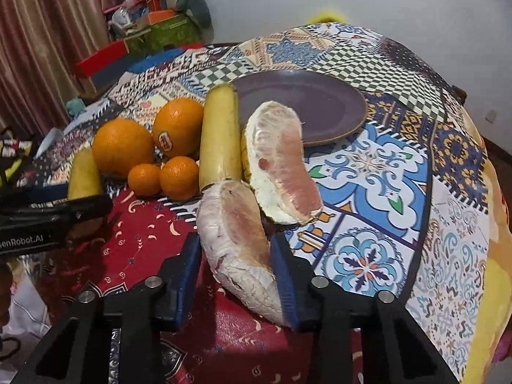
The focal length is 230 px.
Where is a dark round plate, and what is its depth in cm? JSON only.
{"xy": [330, 108], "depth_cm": 24.3}
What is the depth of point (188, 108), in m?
0.201
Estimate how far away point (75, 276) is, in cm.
13.3
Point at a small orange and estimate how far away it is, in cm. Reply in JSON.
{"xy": [178, 176], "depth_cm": 17.4}
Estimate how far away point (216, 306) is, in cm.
11.8
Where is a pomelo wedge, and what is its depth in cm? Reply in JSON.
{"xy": [286, 192], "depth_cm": 15.3}
